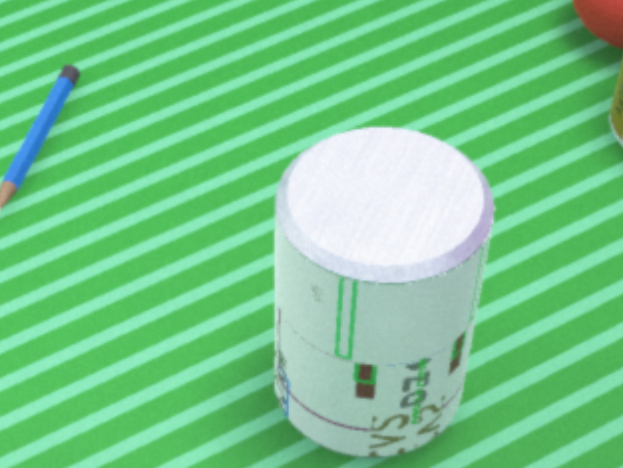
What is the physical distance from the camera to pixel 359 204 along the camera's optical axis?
0.480 metres

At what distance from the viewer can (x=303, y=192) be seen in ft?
1.586

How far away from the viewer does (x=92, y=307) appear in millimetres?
589

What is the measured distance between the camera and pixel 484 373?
570mm

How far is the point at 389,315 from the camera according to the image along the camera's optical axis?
0.474 meters

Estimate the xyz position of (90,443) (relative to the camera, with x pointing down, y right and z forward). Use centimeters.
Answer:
(8.3, -8.7, 54.1)

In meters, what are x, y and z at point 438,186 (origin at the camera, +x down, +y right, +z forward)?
(-0.016, 0.043, 0.487)

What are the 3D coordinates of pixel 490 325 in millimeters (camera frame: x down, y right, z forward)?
(38, 73, 588)

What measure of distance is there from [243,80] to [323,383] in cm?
22.5

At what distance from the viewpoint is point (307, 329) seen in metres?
0.494

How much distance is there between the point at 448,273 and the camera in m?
0.467

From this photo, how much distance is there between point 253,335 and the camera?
581 millimetres

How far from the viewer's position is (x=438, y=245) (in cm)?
46.8
